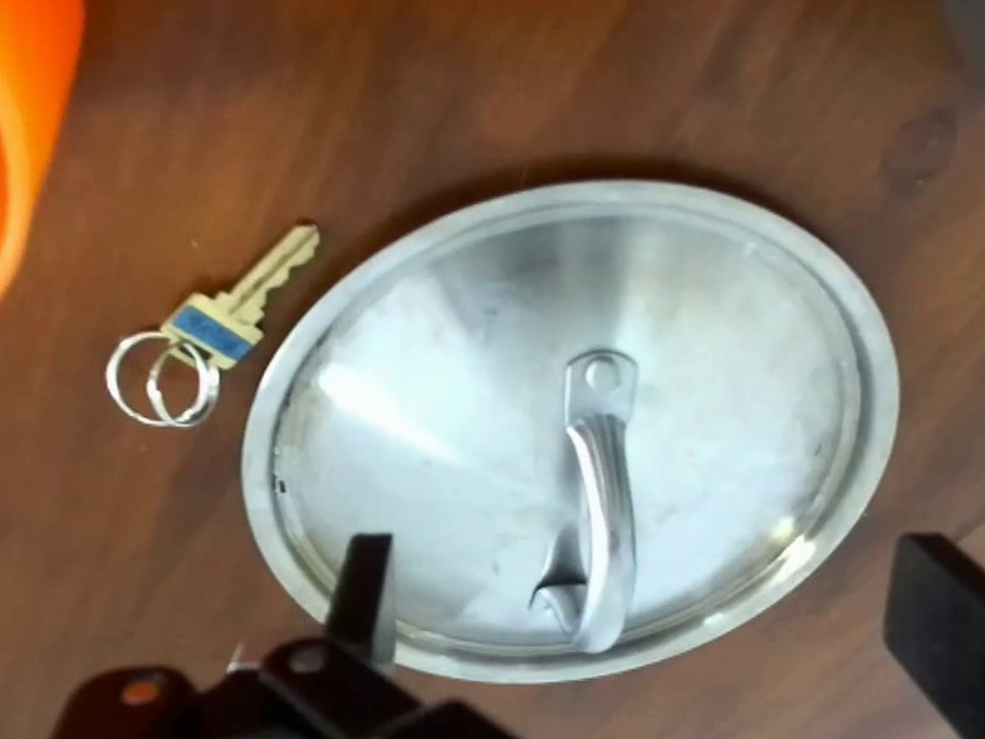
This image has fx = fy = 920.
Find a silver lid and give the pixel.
column 455, row 426

